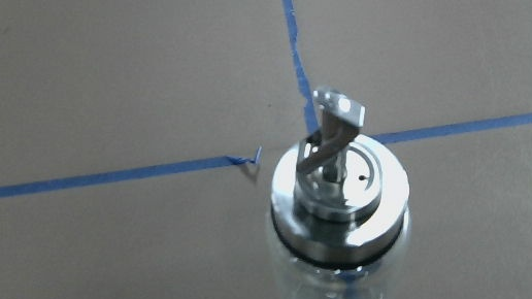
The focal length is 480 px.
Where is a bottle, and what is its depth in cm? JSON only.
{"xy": [339, 213], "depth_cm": 16.2}
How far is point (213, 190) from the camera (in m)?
0.364
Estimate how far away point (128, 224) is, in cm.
34.6
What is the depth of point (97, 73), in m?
0.439
